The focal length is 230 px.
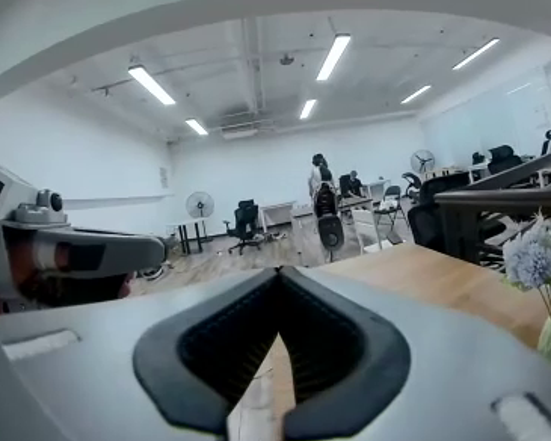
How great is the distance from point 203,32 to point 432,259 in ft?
11.170

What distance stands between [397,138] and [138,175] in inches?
270.71

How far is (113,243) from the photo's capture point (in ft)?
0.505

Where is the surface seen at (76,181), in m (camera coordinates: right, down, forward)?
(-3.040, -0.402, 2.843)

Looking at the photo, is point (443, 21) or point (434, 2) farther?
point (443, 21)

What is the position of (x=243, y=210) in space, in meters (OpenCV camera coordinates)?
(-0.620, -0.182, 4.483)

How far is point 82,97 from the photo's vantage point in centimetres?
271.4

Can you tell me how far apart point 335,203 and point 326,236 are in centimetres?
47.8

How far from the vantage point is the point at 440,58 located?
3788mm

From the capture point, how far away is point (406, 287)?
2.618ft

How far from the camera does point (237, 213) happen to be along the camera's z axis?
4521 millimetres

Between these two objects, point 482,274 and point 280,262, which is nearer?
point 482,274

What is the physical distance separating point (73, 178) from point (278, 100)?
4.836 metres

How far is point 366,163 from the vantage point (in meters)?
5.861

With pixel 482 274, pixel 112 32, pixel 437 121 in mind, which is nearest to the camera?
pixel 482 274

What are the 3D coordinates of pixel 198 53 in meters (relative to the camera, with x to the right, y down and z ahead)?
(-1.217, -2.444, 2.731)

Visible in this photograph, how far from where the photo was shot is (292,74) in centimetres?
417.9

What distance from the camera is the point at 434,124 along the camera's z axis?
5246 mm

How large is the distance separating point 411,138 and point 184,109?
6333 millimetres

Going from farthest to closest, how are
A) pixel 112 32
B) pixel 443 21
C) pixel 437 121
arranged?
pixel 437 121 → pixel 443 21 → pixel 112 32

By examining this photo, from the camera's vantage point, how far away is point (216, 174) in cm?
580.7

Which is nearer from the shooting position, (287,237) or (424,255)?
(424,255)

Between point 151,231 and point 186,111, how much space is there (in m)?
2.980
